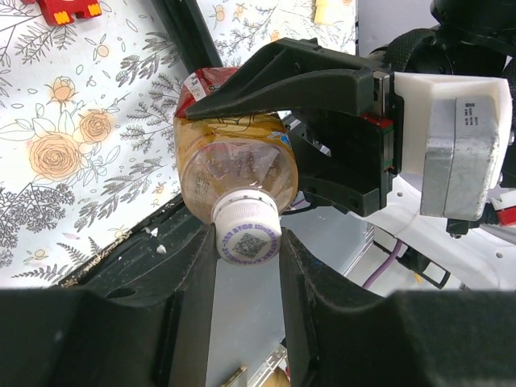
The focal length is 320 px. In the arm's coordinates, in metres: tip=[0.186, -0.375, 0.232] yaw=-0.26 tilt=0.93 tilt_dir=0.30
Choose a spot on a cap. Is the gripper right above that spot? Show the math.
Cap: at (244, 215)
Going straight down, the gripper lands at: (209, 215)
Offset right in the picture ~ -0.009 m (measured parallel to the ground, though from here the point appears right of the landing spot)
Offset up in the picture ~ 0.016 m
Picture right, in the arm's axes = (cos(yaw), sin(yaw)) = (cos(-0.26), sin(-0.26)) = (0.966, -0.257)
Picture up, in the arm's axes = (-sin(yaw), cos(yaw)) = (0.257, 0.966)
Move = offset right * picture right + offset up * picture up = -0.009 * (0.966, -0.257) + 0.016 * (0.257, 0.966) = (-0.005, 0.018) m
New position = tip + move = (0.186, -0.375) + (-0.005, 0.018) = (0.181, -0.357) m
Distance to move = sqrt((-0.005)**2 + 0.018**2) = 0.019 m
Lined up (within 0.02 m)? 0.019 < 0.02, so yes
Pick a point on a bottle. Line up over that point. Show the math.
Bottle: at (237, 168)
Going straight down, the gripper lands at: (209, 215)
Offset right in the picture ~ 0.013 m
Offset up in the picture ~ 0.024 m
Picture right, in the arm's axes = (cos(yaw), sin(yaw)) = (cos(-0.26), sin(-0.26)) = (0.966, -0.257)
Picture up, in the arm's axes = (-sin(yaw), cos(yaw)) = (0.257, 0.966)
Move = offset right * picture right + offset up * picture up = 0.013 * (0.966, -0.257) + 0.024 * (0.257, 0.966) = (0.019, 0.020) m
New position = tip + move = (0.186, -0.375) + (0.019, 0.020) = (0.205, -0.355) m
Distance to move = sqrt(0.019**2 + 0.020**2) = 0.028 m
Lined up to begin with (within 0.02 m)? 0.028 >= 0.02, so no
